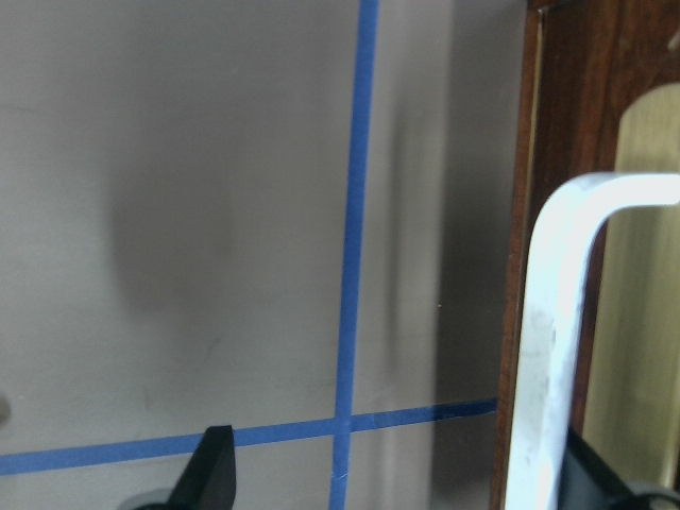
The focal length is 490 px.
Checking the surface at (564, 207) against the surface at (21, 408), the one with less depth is the surface at (564, 207).
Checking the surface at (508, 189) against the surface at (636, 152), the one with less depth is the surface at (636, 152).
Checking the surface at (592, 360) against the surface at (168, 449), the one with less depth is the surface at (592, 360).
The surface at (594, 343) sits 158 mm from the camera.
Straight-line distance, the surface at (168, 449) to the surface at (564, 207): 214 mm.
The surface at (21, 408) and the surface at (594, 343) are 234 mm apart.
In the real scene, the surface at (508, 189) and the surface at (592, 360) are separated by 146 mm, point to point.
